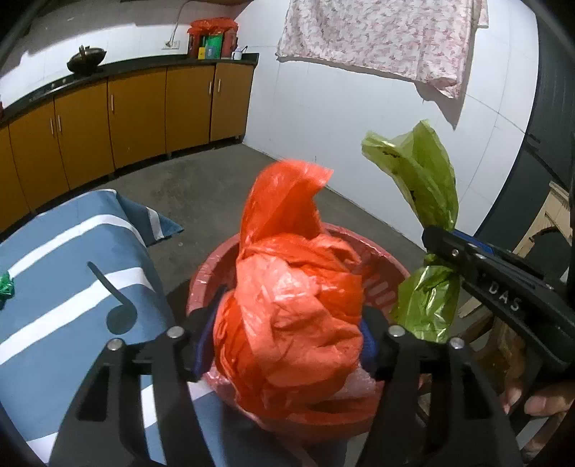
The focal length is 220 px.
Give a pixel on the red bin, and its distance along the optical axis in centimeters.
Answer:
(380, 266), 29.9 centimeters

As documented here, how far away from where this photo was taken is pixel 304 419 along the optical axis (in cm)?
12.8

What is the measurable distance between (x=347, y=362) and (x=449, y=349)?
0.040 metres

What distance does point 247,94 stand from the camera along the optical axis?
1.566 meters

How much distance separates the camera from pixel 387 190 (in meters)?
1.198

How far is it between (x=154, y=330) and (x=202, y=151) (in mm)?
1782

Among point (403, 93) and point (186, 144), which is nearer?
point (403, 93)

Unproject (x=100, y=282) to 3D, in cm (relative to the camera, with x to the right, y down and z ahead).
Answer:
(-19.9, 5.1, 17.0)

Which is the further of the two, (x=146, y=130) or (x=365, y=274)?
(x=146, y=130)

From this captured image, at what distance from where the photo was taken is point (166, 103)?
1142 mm

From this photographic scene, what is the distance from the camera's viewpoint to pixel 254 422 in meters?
0.128

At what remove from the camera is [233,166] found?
1510 mm

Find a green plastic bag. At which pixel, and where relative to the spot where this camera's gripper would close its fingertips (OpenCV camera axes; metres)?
(420,172), offset (0.088, -0.076, -0.009)

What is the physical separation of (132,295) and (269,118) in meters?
1.713

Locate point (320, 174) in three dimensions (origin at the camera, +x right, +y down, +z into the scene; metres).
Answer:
(0.016, -0.030, 0.104)

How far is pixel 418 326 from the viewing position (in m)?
0.122

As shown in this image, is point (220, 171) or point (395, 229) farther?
point (220, 171)

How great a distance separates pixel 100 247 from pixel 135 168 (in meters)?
1.509

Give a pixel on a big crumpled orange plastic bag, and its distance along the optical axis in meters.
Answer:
(287, 305), 0.073 meters

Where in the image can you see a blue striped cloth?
(64,269)

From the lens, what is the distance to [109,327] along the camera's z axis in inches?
5.53
